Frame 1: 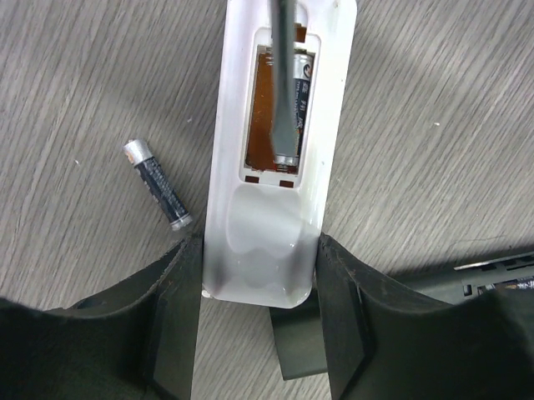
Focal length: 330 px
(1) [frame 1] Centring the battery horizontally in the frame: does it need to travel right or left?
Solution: Right
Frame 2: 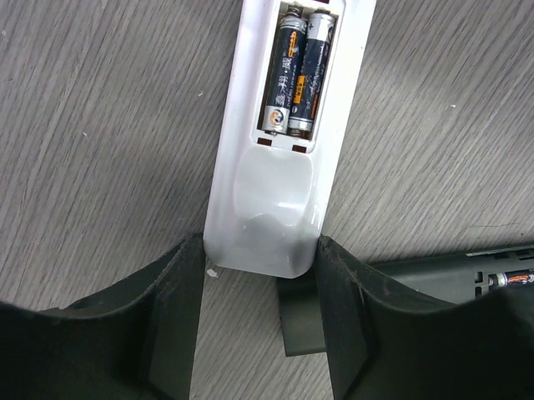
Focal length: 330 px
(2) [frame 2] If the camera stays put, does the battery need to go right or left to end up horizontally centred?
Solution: Left
